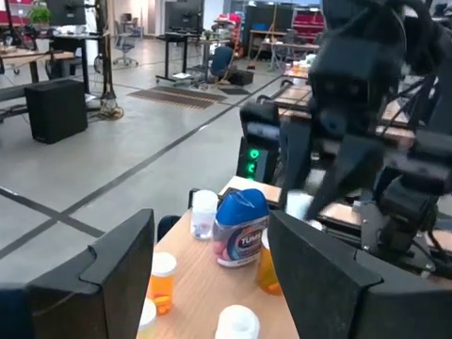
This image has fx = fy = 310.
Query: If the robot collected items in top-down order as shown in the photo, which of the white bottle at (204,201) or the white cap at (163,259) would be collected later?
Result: the white cap
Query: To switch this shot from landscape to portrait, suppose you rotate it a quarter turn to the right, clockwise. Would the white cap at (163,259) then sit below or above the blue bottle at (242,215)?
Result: above
